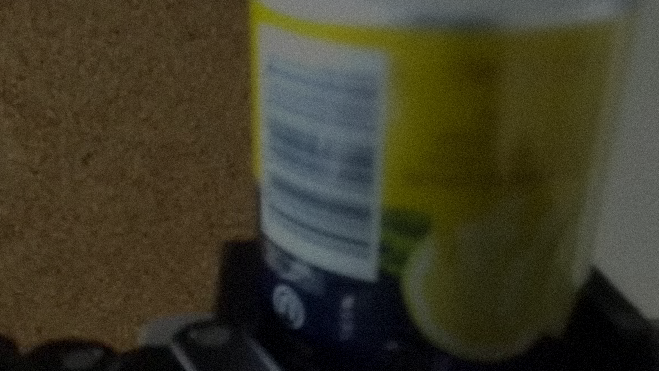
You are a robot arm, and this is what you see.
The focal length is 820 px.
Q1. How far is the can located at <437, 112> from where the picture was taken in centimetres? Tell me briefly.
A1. 10.8 centimeters, roughly.

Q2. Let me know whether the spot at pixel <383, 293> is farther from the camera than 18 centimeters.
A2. Nope

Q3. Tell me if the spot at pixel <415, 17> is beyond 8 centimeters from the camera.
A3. Yep

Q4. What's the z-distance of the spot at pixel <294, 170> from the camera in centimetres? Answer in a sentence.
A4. Its depth is about 12.1 centimeters.

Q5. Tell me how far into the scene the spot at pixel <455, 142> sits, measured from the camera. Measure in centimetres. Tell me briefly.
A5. 11.0 centimeters or so.

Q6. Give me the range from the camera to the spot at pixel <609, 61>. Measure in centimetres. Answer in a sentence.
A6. I'd estimate 11.6 centimeters.

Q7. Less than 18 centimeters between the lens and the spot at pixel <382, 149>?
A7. Yep

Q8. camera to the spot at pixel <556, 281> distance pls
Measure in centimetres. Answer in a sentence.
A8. The spot at pixel <556, 281> sits about 12.8 centimeters away.

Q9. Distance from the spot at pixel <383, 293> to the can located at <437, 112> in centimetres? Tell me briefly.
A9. Around 2.8 centimeters.

